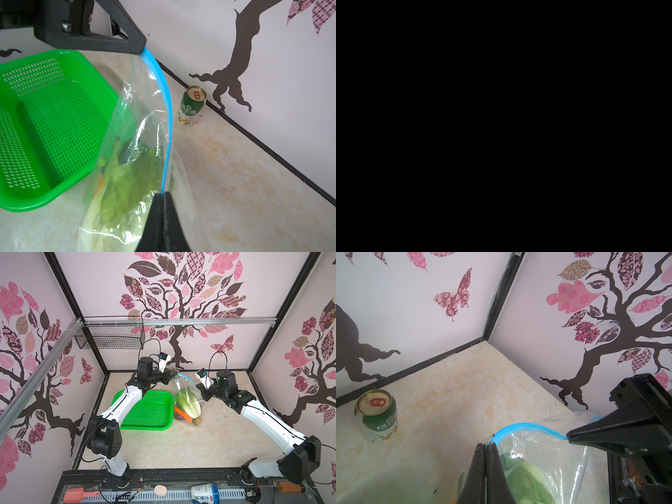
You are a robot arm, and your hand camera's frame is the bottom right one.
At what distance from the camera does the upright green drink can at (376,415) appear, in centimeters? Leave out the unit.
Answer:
25.4
